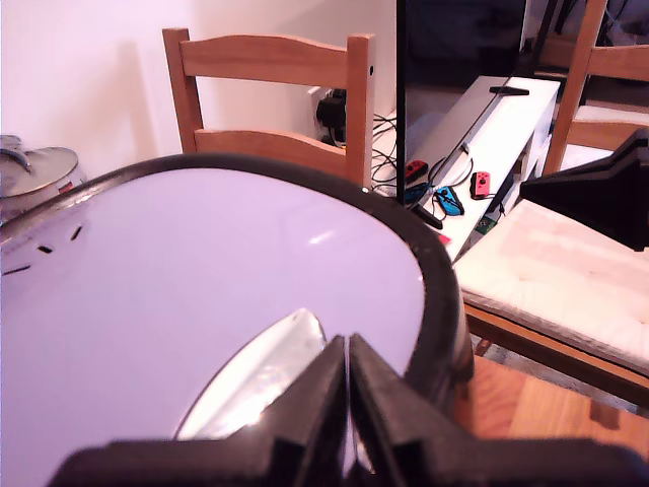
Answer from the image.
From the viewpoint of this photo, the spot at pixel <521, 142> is 1.076 m away.
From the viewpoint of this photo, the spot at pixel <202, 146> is 0.618 m away.
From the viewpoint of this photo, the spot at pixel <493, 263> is 0.710 m away.
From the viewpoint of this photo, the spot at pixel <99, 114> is 0.586 m away.
